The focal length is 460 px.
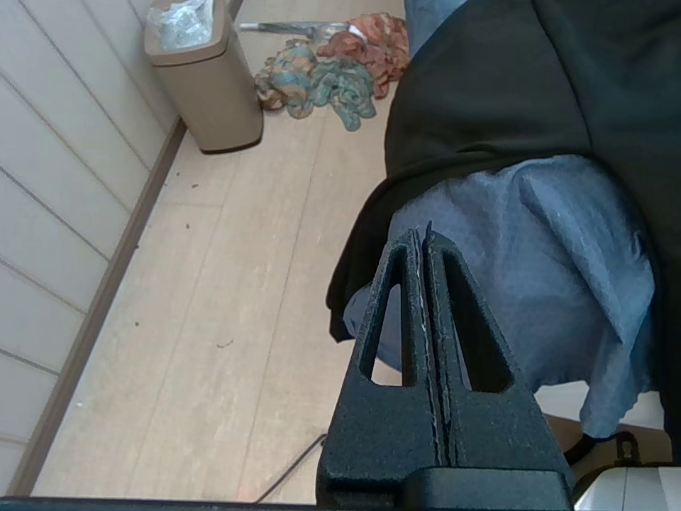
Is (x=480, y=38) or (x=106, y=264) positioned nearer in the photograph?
(x=480, y=38)

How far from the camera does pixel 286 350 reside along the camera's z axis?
0.929 meters

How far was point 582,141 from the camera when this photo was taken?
31.8 cm

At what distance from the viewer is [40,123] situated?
34.36 inches

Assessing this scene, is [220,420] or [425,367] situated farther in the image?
[220,420]

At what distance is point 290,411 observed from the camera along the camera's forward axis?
33.94 inches

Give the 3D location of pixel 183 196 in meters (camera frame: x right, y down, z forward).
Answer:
(-0.398, -0.152, 1.210)

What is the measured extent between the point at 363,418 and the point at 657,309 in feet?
1.066

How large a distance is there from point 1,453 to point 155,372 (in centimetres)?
27.6

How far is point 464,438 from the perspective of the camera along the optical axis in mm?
71

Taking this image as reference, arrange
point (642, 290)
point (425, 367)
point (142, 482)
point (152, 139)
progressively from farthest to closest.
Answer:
1. point (152, 139)
2. point (142, 482)
3. point (642, 290)
4. point (425, 367)

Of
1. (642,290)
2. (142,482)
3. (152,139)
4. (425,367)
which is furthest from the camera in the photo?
(152,139)

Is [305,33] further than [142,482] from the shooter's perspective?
Yes

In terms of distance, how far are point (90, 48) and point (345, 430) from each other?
1.126m

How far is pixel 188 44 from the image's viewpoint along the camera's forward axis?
104.4 centimetres

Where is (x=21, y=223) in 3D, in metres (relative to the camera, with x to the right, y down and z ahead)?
(-0.563, -0.057, 0.856)

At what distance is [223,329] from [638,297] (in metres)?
0.825

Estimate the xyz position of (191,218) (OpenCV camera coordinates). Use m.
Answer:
(-0.363, -0.093, 1.166)

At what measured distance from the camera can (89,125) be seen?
0.991m

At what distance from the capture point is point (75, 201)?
971 millimetres

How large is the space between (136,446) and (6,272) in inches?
15.26

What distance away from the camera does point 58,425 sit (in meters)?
0.945

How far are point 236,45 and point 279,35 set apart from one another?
401 mm
